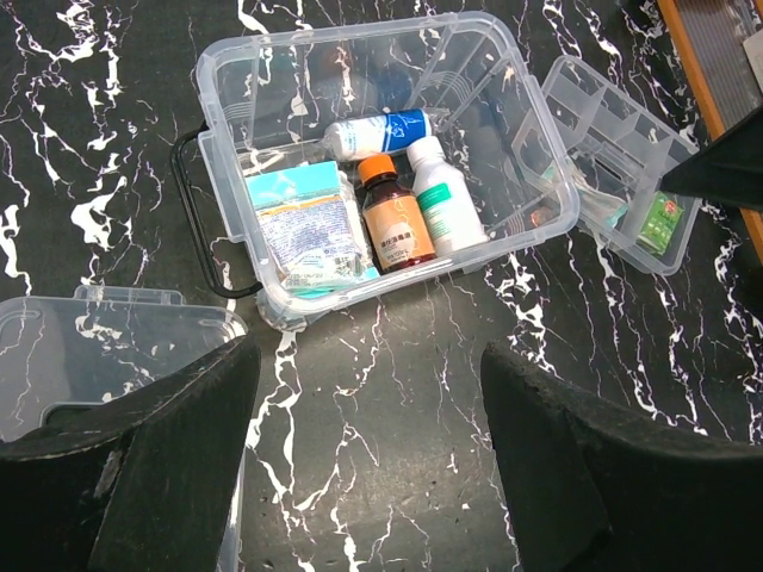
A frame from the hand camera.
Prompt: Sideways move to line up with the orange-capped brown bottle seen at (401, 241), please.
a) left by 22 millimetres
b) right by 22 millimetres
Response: b

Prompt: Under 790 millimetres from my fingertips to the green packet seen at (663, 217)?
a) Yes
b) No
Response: a

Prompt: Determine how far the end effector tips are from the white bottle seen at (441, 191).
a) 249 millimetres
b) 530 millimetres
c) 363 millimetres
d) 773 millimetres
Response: a

